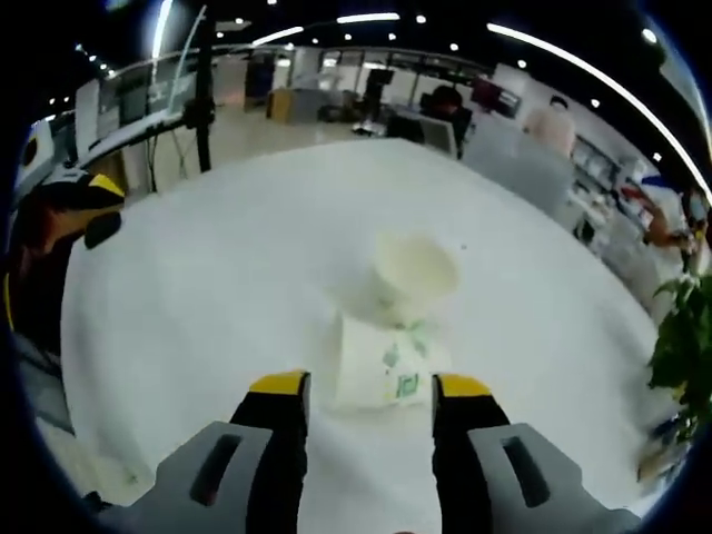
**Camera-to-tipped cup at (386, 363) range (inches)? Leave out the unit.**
5.3

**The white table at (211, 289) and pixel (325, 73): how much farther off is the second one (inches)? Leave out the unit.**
137.3

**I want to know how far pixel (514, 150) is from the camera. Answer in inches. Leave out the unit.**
27.9

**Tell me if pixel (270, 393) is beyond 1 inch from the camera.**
yes

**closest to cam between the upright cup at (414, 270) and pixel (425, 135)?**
upright cup at (414, 270)

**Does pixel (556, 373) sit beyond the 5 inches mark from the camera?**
yes

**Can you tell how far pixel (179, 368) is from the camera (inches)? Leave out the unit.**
5.6

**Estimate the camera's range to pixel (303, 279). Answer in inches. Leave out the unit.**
9.7

